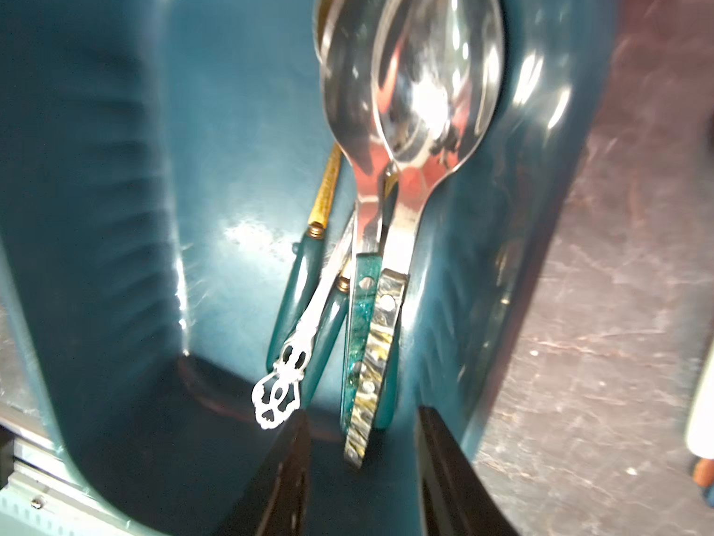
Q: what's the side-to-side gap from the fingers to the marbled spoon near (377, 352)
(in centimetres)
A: Right by 0.7 cm.
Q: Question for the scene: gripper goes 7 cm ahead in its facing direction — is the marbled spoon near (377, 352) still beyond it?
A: No.
